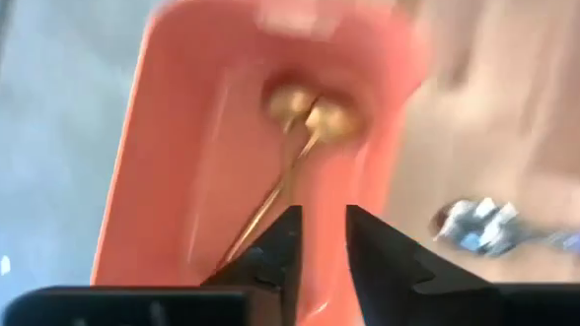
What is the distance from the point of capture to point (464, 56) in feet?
0.699

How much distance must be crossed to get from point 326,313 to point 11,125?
1538 millimetres

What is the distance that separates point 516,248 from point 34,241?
59.17 inches

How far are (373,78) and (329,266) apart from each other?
12.8cm

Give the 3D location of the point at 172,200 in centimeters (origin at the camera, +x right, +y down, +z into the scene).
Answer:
(-7.6, 2.4, 20.9)

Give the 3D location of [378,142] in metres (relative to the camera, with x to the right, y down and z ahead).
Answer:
(0.057, -0.013, 0.206)

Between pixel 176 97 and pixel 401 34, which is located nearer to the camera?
pixel 401 34

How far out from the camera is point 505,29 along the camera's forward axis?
21.0 centimetres

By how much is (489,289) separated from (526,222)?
0.211 m

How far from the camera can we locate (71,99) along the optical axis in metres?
1.193

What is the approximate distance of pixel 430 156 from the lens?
21.4cm

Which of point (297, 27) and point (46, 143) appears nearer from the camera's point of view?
point (297, 27)

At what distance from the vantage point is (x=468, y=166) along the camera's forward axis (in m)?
0.210

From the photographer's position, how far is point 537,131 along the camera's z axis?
0.670 feet

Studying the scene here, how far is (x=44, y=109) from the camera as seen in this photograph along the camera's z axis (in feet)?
4.024

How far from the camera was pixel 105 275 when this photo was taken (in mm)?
164

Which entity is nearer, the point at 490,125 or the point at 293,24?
the point at 293,24
